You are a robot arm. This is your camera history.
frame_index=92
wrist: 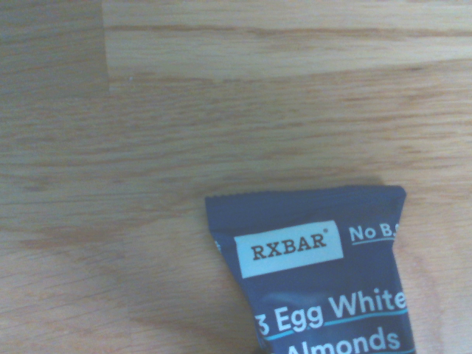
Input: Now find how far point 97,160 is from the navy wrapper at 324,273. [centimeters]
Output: Approx. 8.6 centimeters.
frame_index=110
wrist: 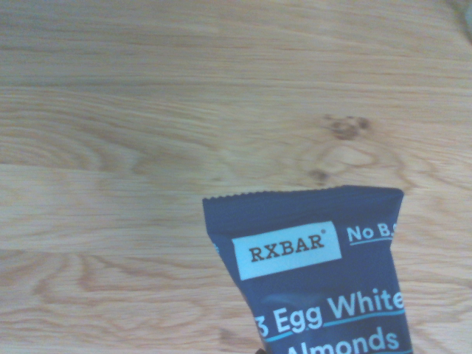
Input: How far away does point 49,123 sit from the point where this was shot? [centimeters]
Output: Approx. 27.9 centimeters.
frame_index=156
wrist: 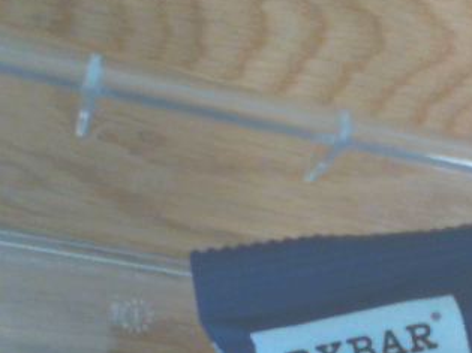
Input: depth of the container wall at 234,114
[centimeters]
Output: Approx. 21.4 centimeters.
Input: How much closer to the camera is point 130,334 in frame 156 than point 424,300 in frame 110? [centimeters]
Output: 7.7 centimeters.
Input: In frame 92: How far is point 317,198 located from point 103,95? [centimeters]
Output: Approx. 8.3 centimeters.
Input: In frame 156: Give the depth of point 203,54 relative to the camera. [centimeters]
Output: Approx. 21.6 centimeters.
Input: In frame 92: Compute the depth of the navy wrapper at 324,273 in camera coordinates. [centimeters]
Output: Approx. 14.2 centimeters.
